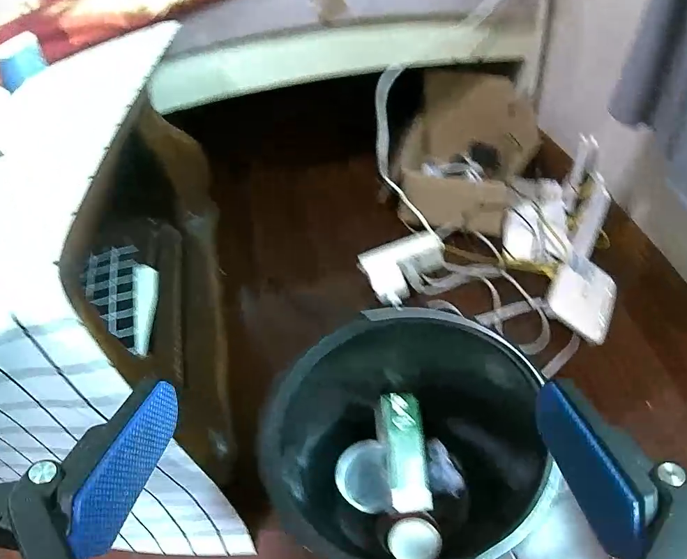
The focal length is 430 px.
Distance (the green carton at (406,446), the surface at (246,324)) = 367 mm
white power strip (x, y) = (399,261)
